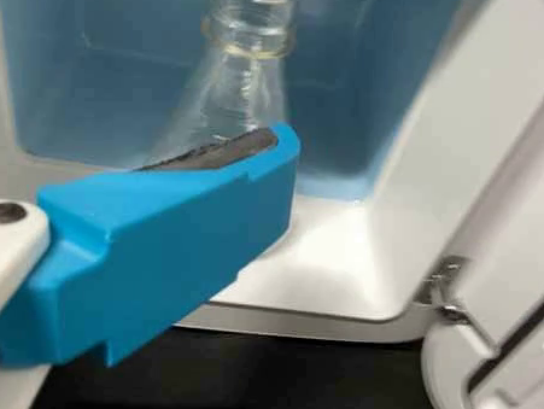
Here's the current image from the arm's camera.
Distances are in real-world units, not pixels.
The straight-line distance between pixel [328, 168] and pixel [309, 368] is 13cm.
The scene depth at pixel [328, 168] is 34cm.
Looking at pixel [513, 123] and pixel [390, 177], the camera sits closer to pixel [513, 123].
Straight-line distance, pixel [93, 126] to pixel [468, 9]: 22cm.
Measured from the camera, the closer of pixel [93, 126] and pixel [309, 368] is pixel [309, 368].
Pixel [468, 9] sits 23cm from the camera.
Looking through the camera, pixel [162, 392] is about 24cm away.
